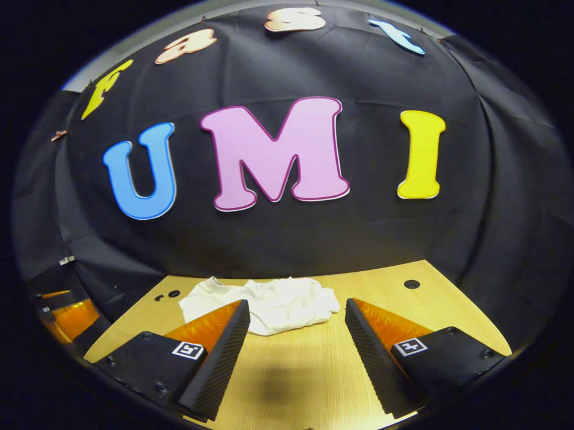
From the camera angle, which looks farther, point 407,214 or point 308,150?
point 407,214

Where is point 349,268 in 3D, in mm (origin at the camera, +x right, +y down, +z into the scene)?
(222, 215, 633)

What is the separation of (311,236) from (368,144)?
342 mm

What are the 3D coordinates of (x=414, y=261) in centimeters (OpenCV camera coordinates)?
(50.7, 20.8, 62.1)

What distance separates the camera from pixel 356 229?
0.55 metres

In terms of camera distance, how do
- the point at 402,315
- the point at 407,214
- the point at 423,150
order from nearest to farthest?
the point at 402,315
the point at 423,150
the point at 407,214

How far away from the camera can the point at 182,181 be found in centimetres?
47.9

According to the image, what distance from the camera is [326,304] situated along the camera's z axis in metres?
0.47

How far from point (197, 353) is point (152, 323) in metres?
0.60

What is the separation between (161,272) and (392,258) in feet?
3.10

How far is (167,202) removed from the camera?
19.64 inches

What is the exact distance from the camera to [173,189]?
483 mm

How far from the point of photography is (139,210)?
19.62 inches

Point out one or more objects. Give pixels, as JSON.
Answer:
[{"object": "table", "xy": [320, 371]}]

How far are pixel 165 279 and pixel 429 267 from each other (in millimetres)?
1099

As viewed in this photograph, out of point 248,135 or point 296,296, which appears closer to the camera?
point 248,135

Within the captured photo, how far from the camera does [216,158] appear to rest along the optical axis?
0.45m

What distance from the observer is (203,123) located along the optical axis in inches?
16.39
